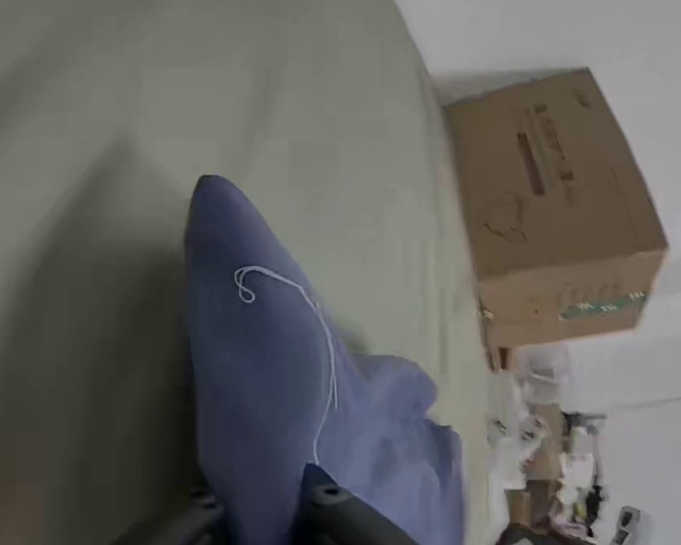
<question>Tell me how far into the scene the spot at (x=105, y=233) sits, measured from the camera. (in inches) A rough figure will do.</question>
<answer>5 in</answer>
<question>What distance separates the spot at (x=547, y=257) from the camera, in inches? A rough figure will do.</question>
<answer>38 in</answer>
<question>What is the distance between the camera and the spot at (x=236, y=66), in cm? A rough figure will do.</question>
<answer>21 cm</answer>
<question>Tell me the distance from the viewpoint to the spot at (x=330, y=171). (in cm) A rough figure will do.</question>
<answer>30 cm</answer>
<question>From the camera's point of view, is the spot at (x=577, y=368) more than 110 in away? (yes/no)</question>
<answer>no</answer>
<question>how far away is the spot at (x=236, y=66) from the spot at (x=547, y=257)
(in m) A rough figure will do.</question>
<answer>0.93 m</answer>
